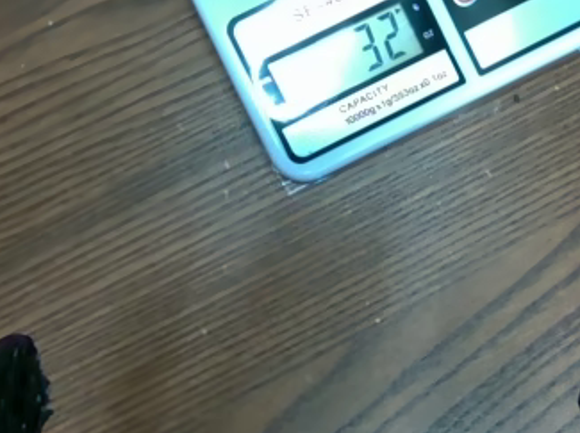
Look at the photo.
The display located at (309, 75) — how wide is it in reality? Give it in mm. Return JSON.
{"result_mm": 20}
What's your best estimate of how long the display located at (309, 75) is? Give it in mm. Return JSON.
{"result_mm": 57}
